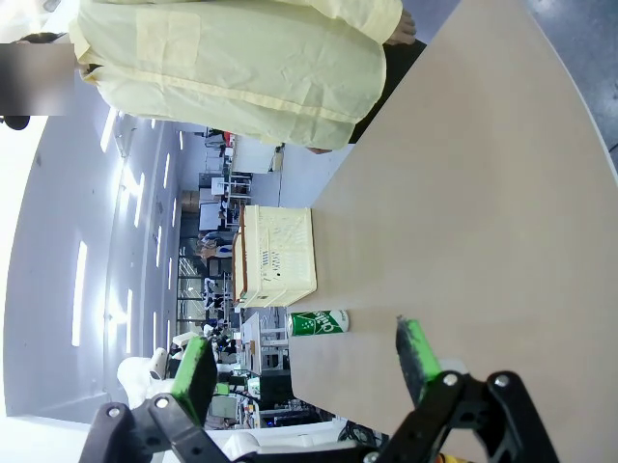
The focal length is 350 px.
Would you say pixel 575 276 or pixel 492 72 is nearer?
pixel 575 276

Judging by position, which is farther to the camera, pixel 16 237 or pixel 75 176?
pixel 75 176

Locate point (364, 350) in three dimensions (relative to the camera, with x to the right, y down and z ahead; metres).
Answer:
(0.113, 0.230, 0.670)

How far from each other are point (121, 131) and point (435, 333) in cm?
487.0

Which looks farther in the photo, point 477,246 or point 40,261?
point 40,261

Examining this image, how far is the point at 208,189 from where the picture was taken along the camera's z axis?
5001 millimetres

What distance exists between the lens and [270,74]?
0.589 metres

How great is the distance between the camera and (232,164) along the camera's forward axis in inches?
162.08

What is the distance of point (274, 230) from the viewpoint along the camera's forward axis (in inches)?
38.43

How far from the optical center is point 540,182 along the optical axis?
293 mm

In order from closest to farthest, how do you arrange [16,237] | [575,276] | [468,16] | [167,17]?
[575,276] → [468,16] → [167,17] → [16,237]

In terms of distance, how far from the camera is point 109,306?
3.867 meters

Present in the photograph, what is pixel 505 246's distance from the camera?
342 millimetres

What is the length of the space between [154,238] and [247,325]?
2367mm

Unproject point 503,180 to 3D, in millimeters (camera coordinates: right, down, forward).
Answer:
(220, -64, 345)

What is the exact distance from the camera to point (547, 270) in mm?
285

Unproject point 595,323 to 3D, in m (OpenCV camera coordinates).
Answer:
(0.254, 0.077, 0.223)

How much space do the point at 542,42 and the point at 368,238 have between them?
480mm

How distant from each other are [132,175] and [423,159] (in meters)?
5.089

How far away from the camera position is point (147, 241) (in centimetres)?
474.7

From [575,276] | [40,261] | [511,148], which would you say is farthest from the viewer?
[40,261]

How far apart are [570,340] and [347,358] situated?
1.816ft

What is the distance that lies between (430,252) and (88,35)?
0.715 meters
